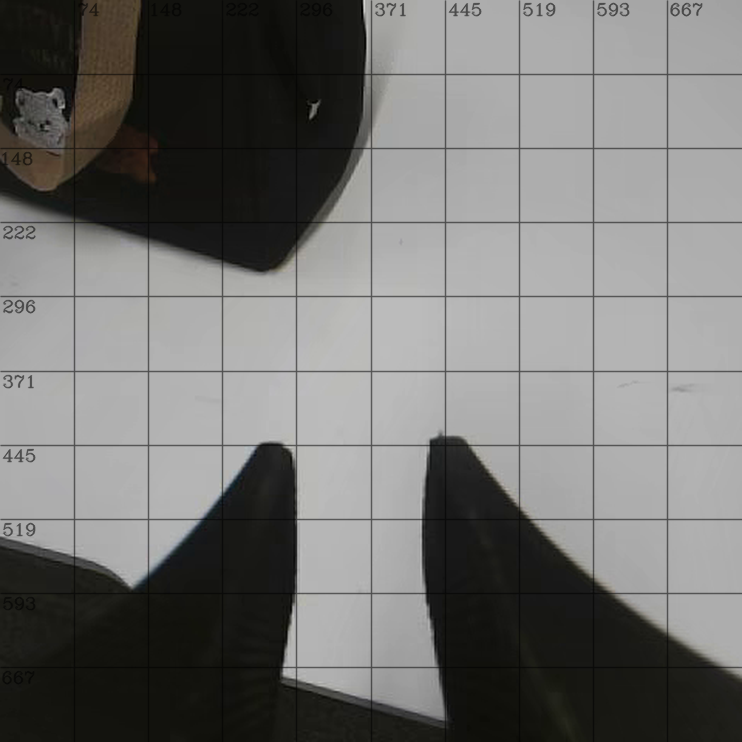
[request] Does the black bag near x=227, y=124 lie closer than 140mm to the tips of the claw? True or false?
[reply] False.
